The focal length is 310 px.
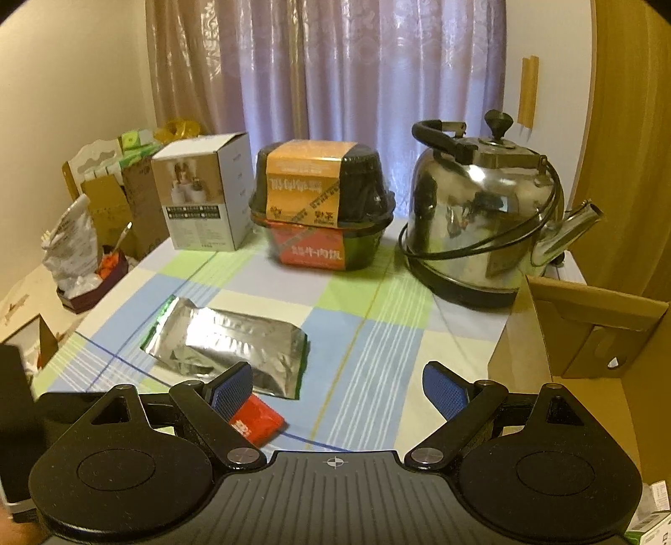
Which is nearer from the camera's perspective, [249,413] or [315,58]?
[249,413]

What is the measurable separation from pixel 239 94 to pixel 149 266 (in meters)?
1.186

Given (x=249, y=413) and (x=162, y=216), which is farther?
(x=162, y=216)

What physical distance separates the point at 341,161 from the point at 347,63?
42.41 inches

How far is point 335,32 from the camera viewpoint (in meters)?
0.983

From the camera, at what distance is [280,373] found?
0.307 metres

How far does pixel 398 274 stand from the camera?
1.492ft

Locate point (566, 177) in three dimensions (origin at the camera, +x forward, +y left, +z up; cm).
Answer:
(46.8, -45.6, 22.4)

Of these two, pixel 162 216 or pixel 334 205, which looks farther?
pixel 162 216

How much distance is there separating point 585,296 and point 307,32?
137.8 centimetres

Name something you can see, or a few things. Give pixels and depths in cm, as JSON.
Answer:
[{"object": "white carton", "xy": [201, 193], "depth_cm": 44.6}, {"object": "silver foil pouch", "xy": [230, 343], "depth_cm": 30.7}, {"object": "small red packet", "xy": [260, 421], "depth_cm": 26.5}, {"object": "bag", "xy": [71, 247], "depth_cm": 82.3}, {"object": "checked tablecloth", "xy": [377, 335], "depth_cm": 36.6}, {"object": "steel kettle", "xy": [482, 218], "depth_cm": 33.1}]

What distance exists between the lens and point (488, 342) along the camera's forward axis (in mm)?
346

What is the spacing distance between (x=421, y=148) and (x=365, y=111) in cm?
29.2

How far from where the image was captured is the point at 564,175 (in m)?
0.475

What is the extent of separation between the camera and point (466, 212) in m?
0.341

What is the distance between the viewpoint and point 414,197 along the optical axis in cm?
40.2

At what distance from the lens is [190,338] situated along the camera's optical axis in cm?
30.7

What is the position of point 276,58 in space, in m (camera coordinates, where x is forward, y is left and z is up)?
(1.075, 0.260, 1.010)
